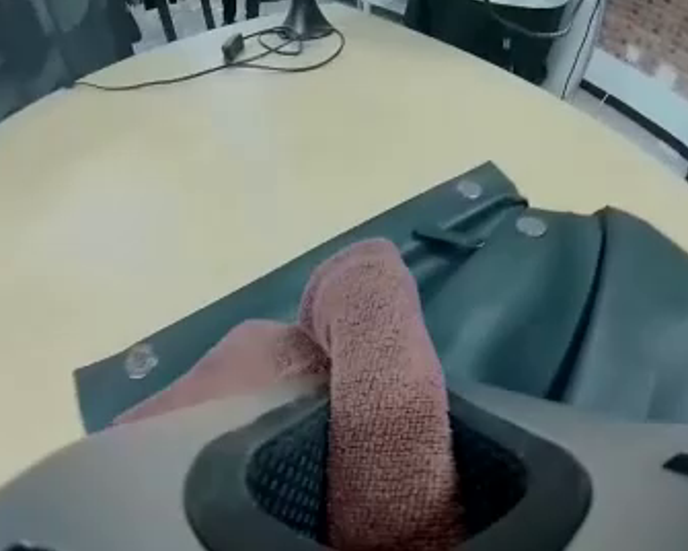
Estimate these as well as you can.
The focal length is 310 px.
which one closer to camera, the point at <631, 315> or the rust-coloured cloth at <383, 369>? That's the rust-coloured cloth.
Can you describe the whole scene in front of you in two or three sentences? A pinkish-red, towel-like cloth runs up through an opening in a grey part at the bottom of my view. Beyond it, a dark green sheet of smooth material with round, shiny fasteners lies on a pale yellow surface with a curved edge. At the far side there is a black cable and a dark stand-like base, and part of a brick wall shows at the top right.
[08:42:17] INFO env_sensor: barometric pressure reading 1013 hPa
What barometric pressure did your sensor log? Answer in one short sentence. The logged barometric pressure was 1013 hPa.
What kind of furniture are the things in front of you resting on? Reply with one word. Table
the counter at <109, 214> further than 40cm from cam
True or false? false
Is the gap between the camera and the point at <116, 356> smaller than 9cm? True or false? false
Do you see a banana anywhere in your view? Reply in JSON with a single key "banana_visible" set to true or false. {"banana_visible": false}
